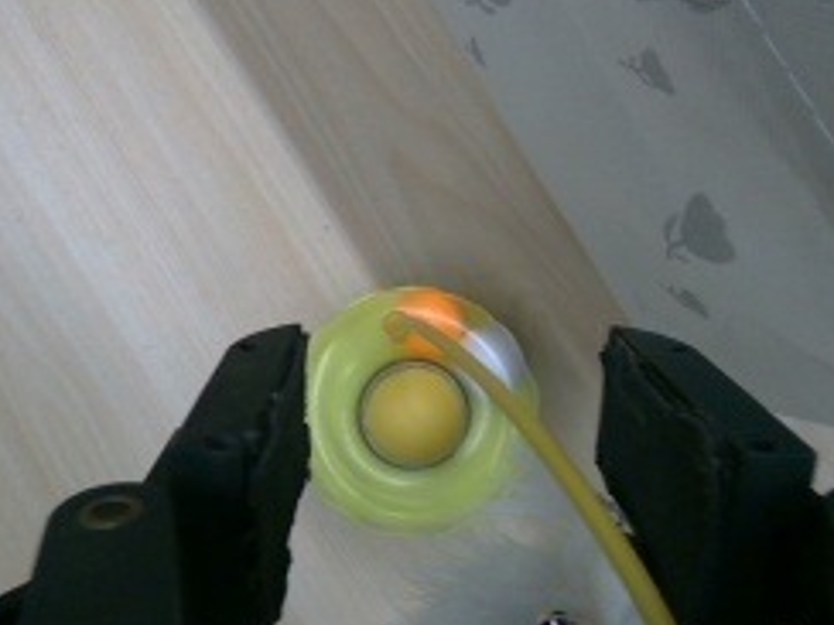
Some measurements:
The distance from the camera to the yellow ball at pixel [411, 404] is 24.3 cm.
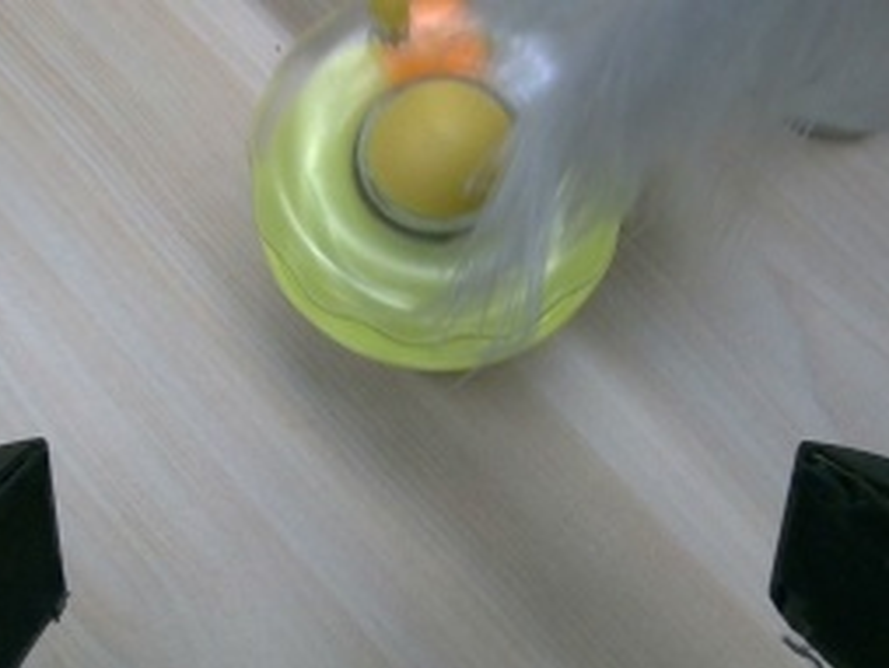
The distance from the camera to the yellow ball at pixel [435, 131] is 15.7 cm.
